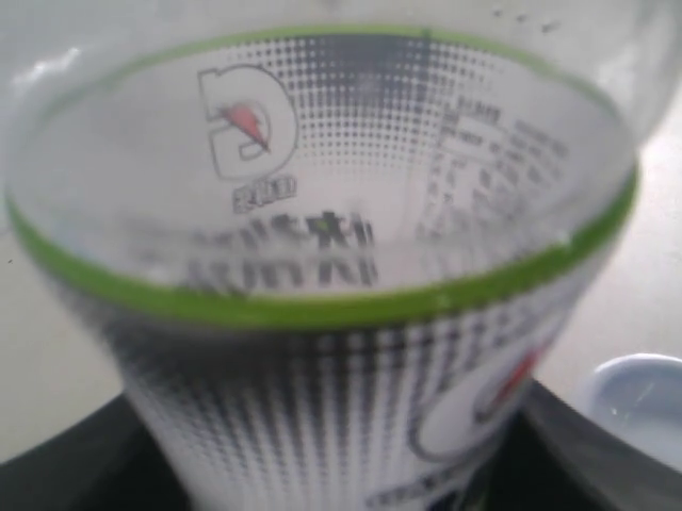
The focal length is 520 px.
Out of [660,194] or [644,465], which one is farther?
[660,194]

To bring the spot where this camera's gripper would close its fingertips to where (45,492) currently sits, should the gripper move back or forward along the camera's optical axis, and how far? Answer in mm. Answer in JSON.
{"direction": "back", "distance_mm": 60}

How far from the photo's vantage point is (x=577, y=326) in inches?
7.85

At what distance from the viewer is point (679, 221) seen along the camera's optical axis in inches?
9.29

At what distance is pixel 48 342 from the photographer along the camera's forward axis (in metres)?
0.238

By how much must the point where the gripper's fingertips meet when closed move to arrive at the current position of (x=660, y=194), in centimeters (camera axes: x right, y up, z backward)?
(15.1, 5.0, -13.3)

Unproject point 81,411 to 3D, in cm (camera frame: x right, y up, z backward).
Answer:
(-10.1, -7.0, -20.8)

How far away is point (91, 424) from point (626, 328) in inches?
7.26

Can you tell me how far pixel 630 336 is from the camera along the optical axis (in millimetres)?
192

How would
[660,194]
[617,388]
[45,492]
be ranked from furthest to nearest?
[660,194] > [617,388] > [45,492]

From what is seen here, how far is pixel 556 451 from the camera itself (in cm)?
7.3

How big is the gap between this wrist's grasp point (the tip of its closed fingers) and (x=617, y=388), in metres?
0.104

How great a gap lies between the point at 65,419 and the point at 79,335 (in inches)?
1.71

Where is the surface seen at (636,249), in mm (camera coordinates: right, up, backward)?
(127, -8, -226)

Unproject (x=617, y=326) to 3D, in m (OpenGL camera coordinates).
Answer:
(0.103, -0.035, -0.197)

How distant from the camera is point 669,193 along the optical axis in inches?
9.94

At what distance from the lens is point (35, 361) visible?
0.756 feet

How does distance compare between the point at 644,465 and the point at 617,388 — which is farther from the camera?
the point at 617,388

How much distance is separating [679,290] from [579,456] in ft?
0.549

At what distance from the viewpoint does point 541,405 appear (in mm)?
86

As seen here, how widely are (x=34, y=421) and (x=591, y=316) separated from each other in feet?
0.719

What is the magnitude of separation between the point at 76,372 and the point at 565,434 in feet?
0.678

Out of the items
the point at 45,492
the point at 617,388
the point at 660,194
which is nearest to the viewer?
the point at 45,492

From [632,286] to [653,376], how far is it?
0.050m

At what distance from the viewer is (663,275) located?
213 millimetres

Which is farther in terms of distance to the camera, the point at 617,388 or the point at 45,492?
the point at 617,388
